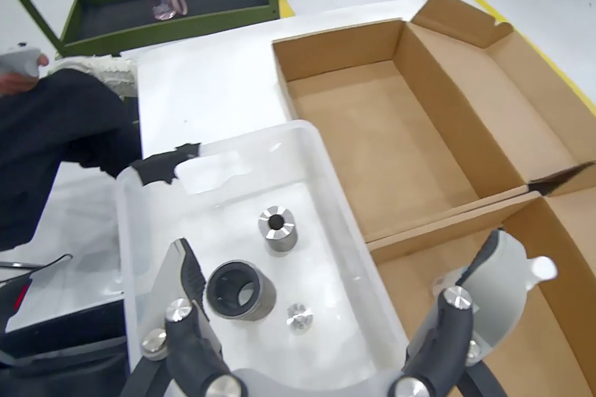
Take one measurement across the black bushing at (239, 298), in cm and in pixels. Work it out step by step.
True span ≈ 5.0 cm
Edges: (238, 319), (243, 262)
Span in the image = √((243 − 238)² + (319 − 262)²) = 57 px
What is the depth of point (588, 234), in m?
0.251
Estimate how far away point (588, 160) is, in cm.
35.7
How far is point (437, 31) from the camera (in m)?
0.396
